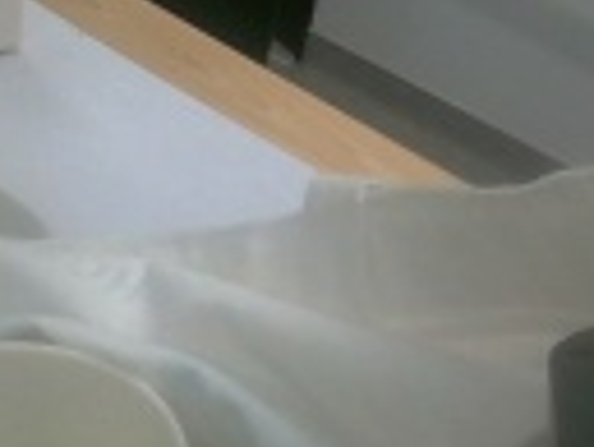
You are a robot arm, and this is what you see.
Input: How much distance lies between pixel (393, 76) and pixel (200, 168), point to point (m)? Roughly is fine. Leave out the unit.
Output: 1.6
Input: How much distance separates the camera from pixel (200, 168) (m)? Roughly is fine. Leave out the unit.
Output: 0.5
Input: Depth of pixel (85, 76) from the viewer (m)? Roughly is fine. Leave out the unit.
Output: 0.6
